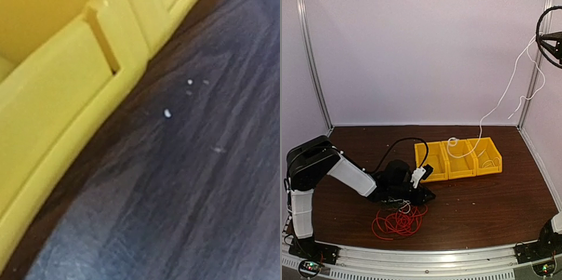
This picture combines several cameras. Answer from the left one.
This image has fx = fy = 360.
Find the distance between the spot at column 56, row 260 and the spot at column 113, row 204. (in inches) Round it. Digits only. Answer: 1
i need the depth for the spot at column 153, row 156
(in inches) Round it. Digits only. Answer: 5
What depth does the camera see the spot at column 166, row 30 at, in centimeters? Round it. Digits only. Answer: 12
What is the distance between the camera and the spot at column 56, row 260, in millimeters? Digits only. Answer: 106
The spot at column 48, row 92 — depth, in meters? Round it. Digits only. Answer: 0.09
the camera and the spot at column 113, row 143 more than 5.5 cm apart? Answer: yes
